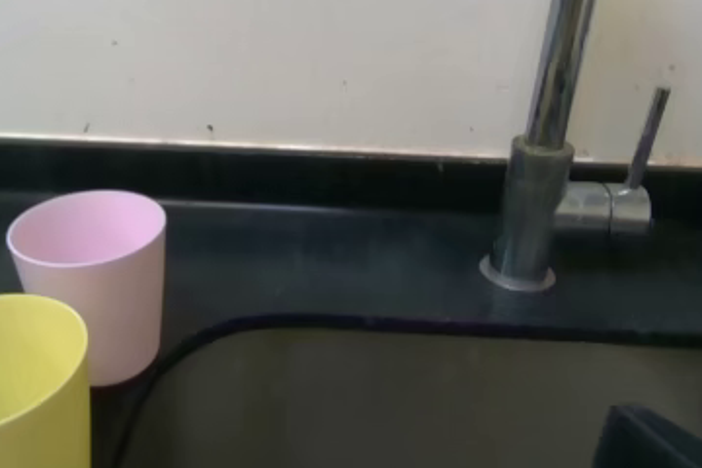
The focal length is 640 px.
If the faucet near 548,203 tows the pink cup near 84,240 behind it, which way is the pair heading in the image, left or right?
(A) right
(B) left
(A)

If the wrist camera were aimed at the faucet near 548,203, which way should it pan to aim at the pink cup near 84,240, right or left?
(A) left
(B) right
(A)

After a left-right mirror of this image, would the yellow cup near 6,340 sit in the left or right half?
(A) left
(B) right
(B)

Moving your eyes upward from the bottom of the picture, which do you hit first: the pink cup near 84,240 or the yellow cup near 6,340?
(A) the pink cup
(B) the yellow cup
(B)

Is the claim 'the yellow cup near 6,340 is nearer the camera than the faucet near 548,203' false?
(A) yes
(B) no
(B)

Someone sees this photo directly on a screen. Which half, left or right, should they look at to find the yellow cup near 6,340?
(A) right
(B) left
(B)

